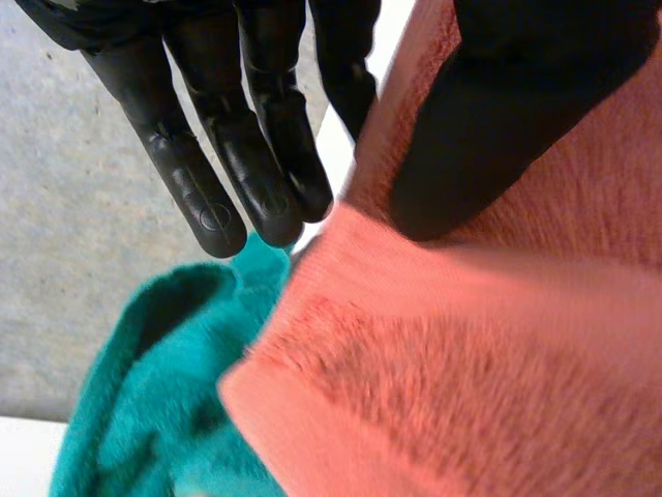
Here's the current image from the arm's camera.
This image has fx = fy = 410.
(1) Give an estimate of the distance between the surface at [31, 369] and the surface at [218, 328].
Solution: Best guess: 19.3 inches.
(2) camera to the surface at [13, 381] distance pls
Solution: Roughly 19.9 inches from the viewpoint.
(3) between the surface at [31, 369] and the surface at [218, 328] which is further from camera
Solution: The surface at [31, 369] is the more distant one.
